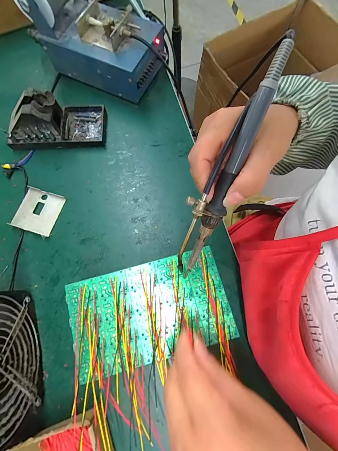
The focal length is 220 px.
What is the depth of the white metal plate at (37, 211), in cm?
35.7
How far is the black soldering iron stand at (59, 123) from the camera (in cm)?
36.8
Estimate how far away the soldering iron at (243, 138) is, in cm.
19.0
